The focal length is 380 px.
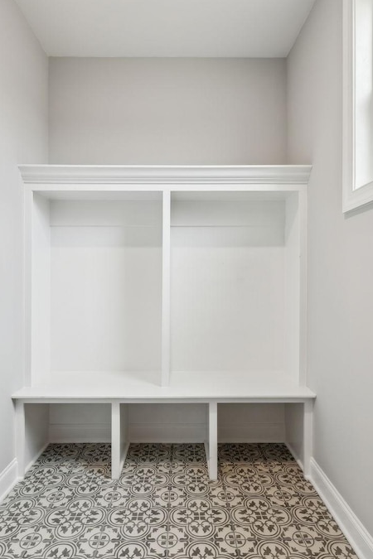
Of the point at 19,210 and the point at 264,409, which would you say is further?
the point at 264,409

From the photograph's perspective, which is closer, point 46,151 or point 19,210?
point 19,210

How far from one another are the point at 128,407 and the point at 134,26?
7.95ft

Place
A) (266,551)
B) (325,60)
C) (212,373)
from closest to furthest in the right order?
(266,551), (325,60), (212,373)

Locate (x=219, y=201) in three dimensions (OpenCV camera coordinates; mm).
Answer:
(218, -527, 2537)

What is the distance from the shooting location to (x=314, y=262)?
212 cm

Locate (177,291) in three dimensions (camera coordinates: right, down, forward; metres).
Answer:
(-0.06, 0.08, 2.59)

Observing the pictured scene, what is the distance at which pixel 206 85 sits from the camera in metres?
2.60

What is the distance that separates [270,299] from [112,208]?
1.25 meters

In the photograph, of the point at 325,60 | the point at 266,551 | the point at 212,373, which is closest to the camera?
the point at 266,551

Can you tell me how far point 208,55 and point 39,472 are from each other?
285 centimetres

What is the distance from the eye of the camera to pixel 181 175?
2.19 m

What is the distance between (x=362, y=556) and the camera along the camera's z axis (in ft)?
5.01

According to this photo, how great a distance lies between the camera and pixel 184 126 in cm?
261

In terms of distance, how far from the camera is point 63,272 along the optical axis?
256cm

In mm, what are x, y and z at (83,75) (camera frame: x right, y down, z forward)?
(-724, -1428, 2587)

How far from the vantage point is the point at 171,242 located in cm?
257

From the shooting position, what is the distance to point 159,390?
2.19m

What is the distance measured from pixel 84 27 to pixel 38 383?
86.1 inches

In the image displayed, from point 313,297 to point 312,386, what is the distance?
1.63 ft

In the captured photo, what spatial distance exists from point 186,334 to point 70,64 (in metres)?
2.05

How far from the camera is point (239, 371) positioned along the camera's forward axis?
2.59 metres

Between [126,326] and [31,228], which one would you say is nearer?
[31,228]
